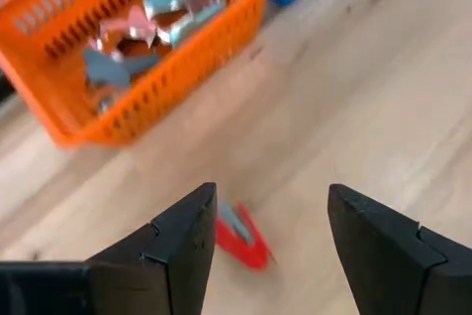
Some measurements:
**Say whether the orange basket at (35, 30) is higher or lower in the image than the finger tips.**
Higher

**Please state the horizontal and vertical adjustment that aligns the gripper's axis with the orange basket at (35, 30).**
0.150 m to the left and 0.058 m up

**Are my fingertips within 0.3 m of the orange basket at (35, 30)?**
Yes

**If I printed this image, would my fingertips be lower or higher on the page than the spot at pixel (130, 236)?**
Higher

